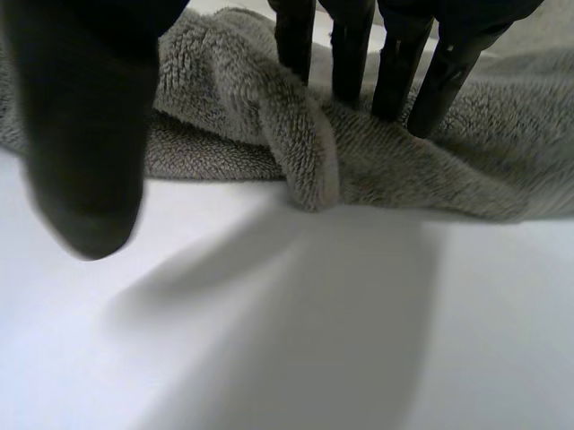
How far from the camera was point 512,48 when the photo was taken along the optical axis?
22.65 inches
